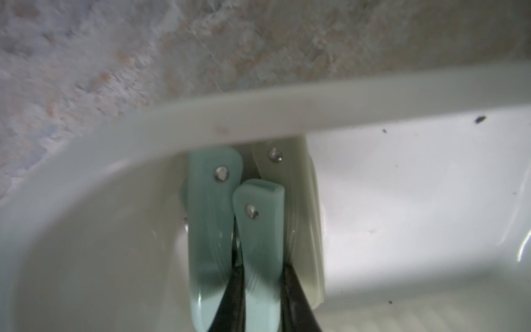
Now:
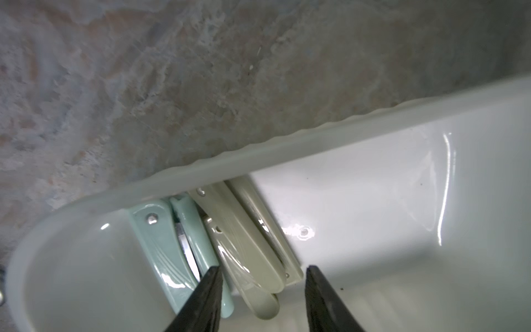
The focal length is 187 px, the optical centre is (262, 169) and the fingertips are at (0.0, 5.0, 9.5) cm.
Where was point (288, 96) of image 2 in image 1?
[403, 51]
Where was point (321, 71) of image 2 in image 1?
[454, 23]
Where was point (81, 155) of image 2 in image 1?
[103, 79]
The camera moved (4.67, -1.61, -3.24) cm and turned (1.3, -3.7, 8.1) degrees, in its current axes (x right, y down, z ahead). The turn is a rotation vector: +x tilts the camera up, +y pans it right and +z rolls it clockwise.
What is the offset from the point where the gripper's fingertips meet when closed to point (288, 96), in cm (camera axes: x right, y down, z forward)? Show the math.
Match in image 1: (403, 51)
Lens distortion: small
With the camera's turn undone = (403, 51) rotated by (-1.3, 3.7, -8.1) degrees = (402, 31)
Disparity in x = 402 - 288 = 114 px
Pixels from centre = 402 - 262 = 140 px
Depth = (focal length * move right - pixels from centre * move ahead) / disparity = (187 * 4.67 - 140 * (-3.24)) / 114 = (873.29 - (-453.6)) / 114 = 1326.89 / 114 = 11.6 cm
Right of the camera ~ 1.6 cm
Down from the camera ~ -4.3 cm
From the fingertips = (right, down, depth) - fingertips = (1.6, -4.3, 11.6) - (0.0, 5.0, 9.5) = (1.6, -9.3, 2.1) cm
Between the fingers? no
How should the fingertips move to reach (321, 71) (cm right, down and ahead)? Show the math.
Match in image 1: (454, 23)
Lens distortion: small
With the camera's turn undone = (454, 23) rotated by (-1.3, 3.7, -8.1) degrees = (452, -7)
Disparity in x = 452 - 321 = 131 px
Pixels from centre = 452 - 262 = 190 px
Depth = (focal length * move right - pixels from centre * move ahead) / disparity = (187 * 4.67 - 190 * (-3.24)) / 131 = (873.29 - (-615.6)) / 131 = 1488.89 / 131 = 11.4 cm
Right of the camera ~ 3.6 cm
Down from the camera ~ -5.6 cm
From the fingertips = (right, down, depth) - fingertips = (3.6, -5.6, 11.4) - (0.0, 5.0, 9.5) = (3.6, -10.6, 1.9) cm
Between the fingers? no
